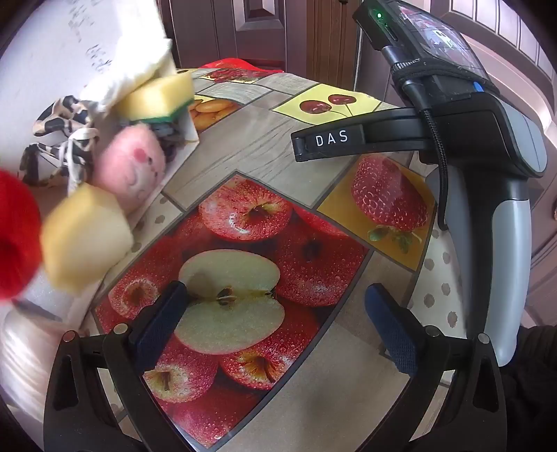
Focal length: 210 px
[request] The spot at pixel column 325, row 347 or the spot at pixel column 383, row 160: which one is nearer the camera?
[reply] The spot at pixel column 325, row 347, it seems.
[request] Estimate, in the real 3D scene, the distance from the spot at pixel column 253, row 145 to the spot at pixel column 420, row 111.
[reply] Somewhere around 15.4 centimeters.
[request] Depth reading at the spot at pixel column 431, row 283?
[reply] Close to 11.0 centimeters.
[request] What distance separates the spot at pixel column 192, row 288 from the camera?
[reply] Maybe 11.6 centimeters.
[request] Can you tell me which is farther away, the spot at pixel column 420, row 111 or the spot at pixel column 253, row 145?
[reply] I'd go with the spot at pixel column 253, row 145.
[request] Please determine how far apart the spot at pixel column 192, row 288 and the spot at pixel column 383, row 160 are.
[reply] I get 18.7 centimeters.
